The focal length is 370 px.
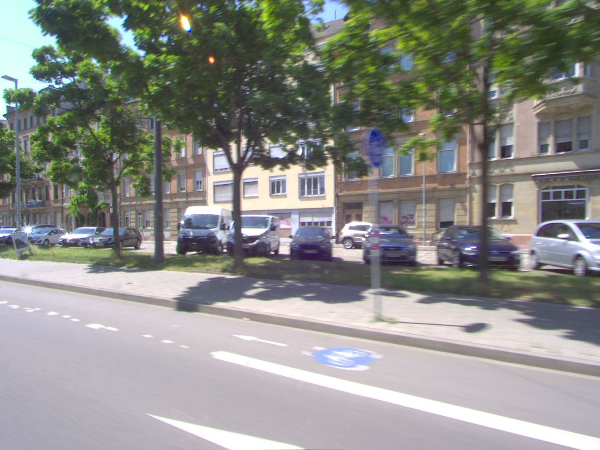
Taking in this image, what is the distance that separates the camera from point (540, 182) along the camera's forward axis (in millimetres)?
21132

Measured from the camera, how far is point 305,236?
1746 cm

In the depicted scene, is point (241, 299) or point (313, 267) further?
point (313, 267)

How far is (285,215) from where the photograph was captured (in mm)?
30987

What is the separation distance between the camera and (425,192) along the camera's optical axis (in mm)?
24793

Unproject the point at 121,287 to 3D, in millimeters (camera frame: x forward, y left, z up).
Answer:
(9721, 4728, -1574)

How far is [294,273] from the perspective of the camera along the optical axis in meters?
10.8

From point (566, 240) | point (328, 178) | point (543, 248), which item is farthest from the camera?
point (328, 178)

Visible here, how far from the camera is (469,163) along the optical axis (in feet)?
76.8

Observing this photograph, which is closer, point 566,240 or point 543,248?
point 566,240

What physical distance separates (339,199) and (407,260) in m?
16.3

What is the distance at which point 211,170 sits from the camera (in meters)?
35.4

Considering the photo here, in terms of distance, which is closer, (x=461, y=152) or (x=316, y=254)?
(x=316, y=254)

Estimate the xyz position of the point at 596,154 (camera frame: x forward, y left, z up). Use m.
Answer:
(19.64, -15.79, 3.61)

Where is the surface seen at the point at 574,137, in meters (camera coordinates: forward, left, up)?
(20.25, -15.06, 4.60)

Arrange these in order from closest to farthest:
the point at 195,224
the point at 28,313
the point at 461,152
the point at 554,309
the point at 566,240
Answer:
the point at 554,309 < the point at 28,313 < the point at 566,240 < the point at 195,224 < the point at 461,152

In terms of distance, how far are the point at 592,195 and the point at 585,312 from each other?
17.8 metres

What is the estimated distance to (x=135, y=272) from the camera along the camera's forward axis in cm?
1232

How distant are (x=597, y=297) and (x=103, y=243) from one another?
2283 centimetres

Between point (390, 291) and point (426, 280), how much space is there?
1660 millimetres

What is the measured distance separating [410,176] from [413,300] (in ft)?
64.5

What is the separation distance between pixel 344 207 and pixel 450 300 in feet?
70.7

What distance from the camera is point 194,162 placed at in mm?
36579
